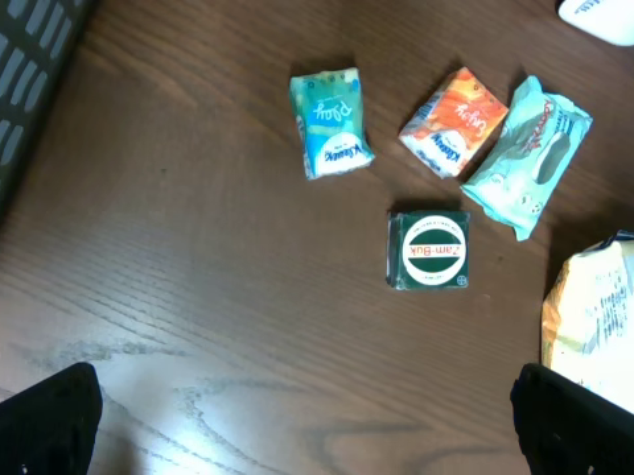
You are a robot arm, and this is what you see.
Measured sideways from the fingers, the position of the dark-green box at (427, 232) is 9.8 cm right.
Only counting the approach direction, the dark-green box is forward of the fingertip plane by 23.7 cm.
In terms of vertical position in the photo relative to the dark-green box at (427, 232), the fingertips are further down.
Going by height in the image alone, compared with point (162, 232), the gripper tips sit lower.
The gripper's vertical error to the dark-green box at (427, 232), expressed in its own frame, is 7.3 cm down.
